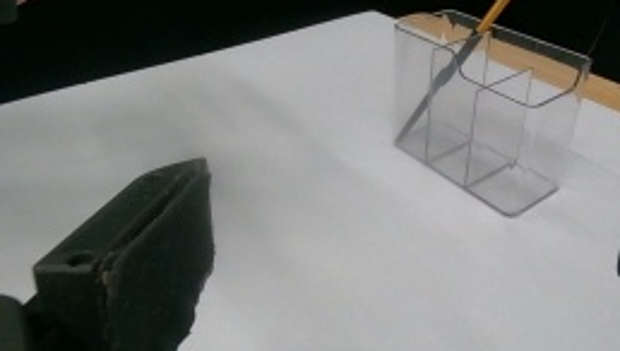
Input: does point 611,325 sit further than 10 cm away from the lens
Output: yes
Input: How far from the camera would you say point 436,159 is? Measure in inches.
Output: roughly 15.3 in
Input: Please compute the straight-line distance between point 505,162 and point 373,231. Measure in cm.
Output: roughly 9.8 cm
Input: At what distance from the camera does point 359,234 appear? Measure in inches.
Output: roughly 13.6 in
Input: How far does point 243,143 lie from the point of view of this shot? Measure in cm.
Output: roughly 44.7 cm
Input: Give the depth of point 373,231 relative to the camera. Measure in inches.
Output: roughly 13.6 in
